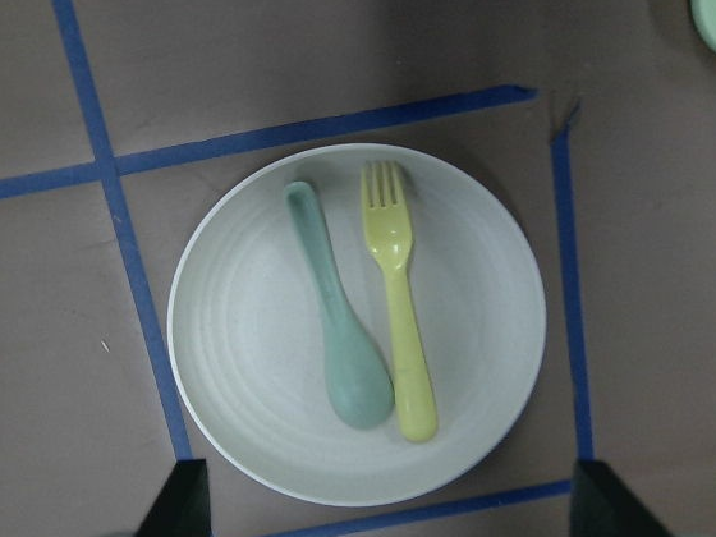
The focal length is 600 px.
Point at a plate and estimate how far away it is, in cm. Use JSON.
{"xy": [246, 352], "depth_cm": 34.6}
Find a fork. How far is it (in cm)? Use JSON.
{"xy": [385, 216], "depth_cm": 31.4}
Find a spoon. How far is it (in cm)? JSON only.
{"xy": [359, 390], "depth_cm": 35.6}
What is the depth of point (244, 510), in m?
0.378
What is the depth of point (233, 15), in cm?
30.2
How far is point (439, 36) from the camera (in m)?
0.309
